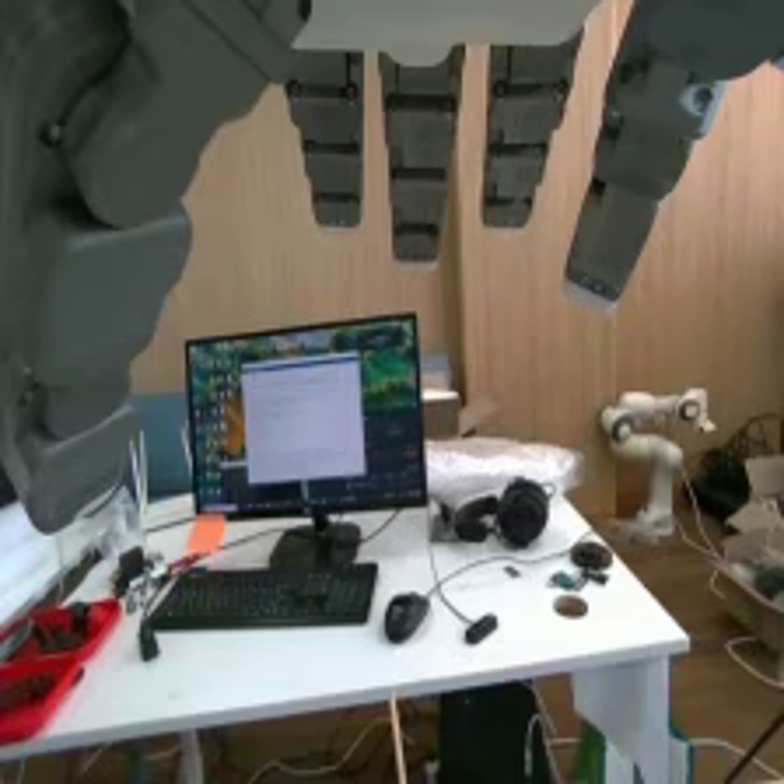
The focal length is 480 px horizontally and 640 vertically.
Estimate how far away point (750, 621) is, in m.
1.879
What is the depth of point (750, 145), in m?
2.657
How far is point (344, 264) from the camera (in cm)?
270.8
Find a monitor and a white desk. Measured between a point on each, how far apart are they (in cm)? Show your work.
Monitor: at (306, 421), depth: about 108.6 cm
White desk: at (456, 656), depth: about 77.7 cm
Offset across the image: about 40.7 cm
Depth offset = 108.6 - 77.7 = 30.9 cm
Straight-line distance = sqrt(offset across the image^2 + depth offset^2) = sqrt(40.7^2 + 30.9^2) = 51.1 cm
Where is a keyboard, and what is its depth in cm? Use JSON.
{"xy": [264, 596], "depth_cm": 95.4}
